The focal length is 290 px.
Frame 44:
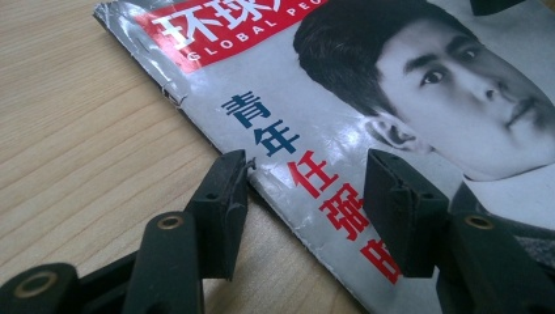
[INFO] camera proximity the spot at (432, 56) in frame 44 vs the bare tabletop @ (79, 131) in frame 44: the bare tabletop @ (79, 131) in frame 44
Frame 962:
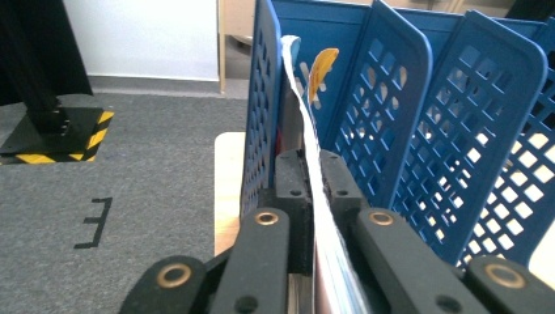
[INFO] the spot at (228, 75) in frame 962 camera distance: 69.3 inches
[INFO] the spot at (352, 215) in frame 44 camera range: 3.7 inches
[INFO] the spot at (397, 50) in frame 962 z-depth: 7.0 inches
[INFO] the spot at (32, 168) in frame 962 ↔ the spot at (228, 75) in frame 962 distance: 42.5 inches
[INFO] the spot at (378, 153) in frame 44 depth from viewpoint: 3.5 inches
